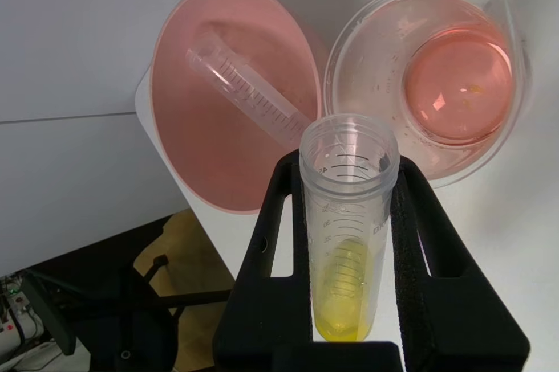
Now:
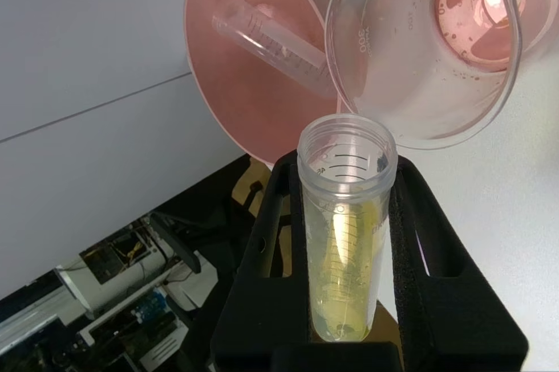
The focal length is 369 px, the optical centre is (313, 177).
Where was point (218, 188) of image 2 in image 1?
[119, 255]
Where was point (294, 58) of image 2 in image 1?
[263, 104]
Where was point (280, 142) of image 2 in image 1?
[235, 190]
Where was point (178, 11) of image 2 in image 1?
[140, 45]
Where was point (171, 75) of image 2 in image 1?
[111, 109]
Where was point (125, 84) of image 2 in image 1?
[57, 105]
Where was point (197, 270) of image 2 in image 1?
[69, 351]
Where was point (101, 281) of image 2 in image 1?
out of view
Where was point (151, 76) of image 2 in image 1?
[89, 104]
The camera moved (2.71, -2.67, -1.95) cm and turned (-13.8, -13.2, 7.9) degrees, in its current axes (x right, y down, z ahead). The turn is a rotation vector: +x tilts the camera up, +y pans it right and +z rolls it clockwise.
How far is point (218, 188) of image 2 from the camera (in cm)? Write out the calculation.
Match in image 1: (119, 255)
Lens distortion: small
Corrected for the turn = (119, 255) rotated by (13.8, 13.2, -7.9) degrees = (226, 180)
Shift in x = 226 - 218 = 8 px, too small to triangulate
Depth by eye ≈ 116.1 cm
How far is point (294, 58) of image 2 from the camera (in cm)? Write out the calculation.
Match in image 1: (263, 104)
Lens distortion: small
Corrected for the turn = (263, 104) rotated by (13.8, 13.2, -7.9) degrees = (331, 8)
Shift in y = 8 - 58 = -50 px
Pixels from centre = 8 - 177 = -169 px
Depth = (focal length * move down - pixels from centre * move ahead) / shift = (369 * (-2.67) - (-169) * (-1.95)) / (-50) = (-985.23 - 329.55) / (-50) = -1314.78 / (-50) = 26.3 cm
